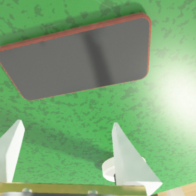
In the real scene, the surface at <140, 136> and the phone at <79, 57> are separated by 183 mm, point to point.
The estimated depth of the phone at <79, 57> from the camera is 168 mm.
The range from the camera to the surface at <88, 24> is 153 mm.
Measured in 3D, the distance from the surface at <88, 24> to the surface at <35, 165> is 292 mm.
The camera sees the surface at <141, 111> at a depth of 247 mm.
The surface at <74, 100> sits 218 mm from the camera.
